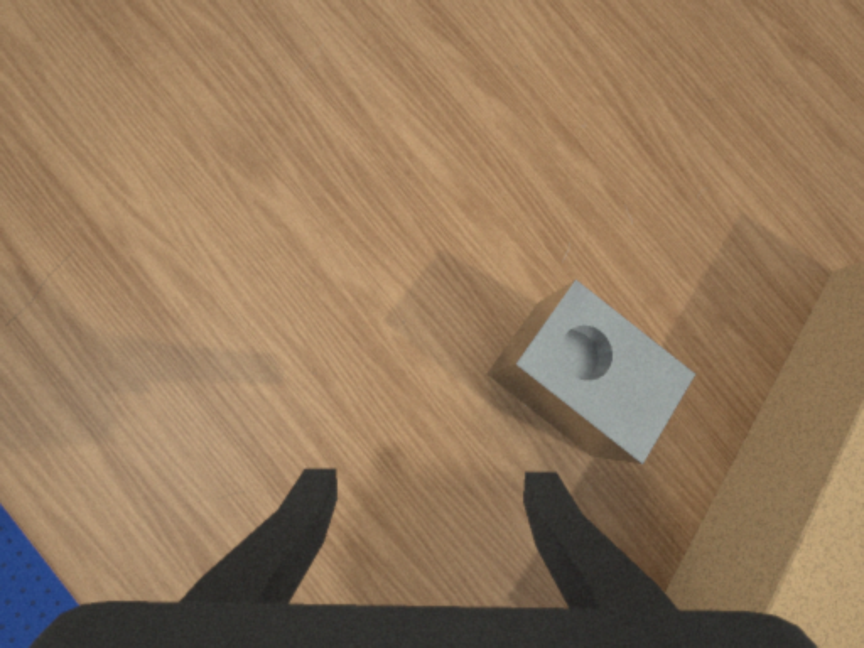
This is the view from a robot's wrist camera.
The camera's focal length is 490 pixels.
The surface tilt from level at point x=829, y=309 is 90 degrees.
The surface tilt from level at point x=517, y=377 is 89 degrees.
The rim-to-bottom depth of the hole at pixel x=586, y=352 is 0.5 in.
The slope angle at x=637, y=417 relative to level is 0 degrees.
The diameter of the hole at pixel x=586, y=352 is 0.8 in.
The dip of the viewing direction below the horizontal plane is 75 degrees.
